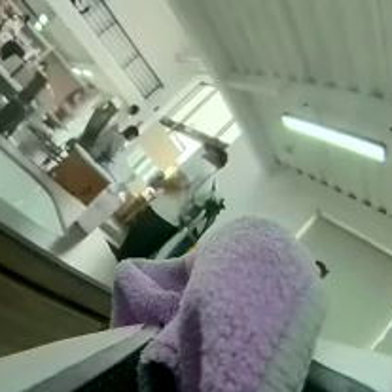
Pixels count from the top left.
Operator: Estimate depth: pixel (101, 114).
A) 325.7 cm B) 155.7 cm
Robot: A)
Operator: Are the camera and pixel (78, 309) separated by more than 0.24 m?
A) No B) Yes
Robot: B)
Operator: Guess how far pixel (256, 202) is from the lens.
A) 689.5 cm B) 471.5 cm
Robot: B)
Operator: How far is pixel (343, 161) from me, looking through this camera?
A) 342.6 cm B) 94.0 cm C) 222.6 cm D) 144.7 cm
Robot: A)
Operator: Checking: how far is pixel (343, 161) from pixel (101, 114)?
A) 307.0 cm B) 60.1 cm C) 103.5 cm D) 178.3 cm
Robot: A)
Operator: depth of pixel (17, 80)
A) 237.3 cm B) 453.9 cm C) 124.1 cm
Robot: A)
